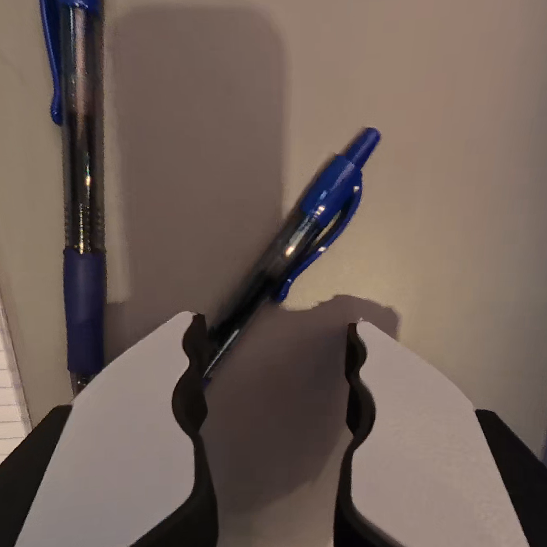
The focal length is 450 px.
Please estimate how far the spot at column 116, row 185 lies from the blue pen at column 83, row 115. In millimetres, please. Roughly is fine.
19 millimetres
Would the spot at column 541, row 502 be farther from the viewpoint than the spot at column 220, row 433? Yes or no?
no
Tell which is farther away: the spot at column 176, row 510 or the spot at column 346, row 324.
the spot at column 346, row 324
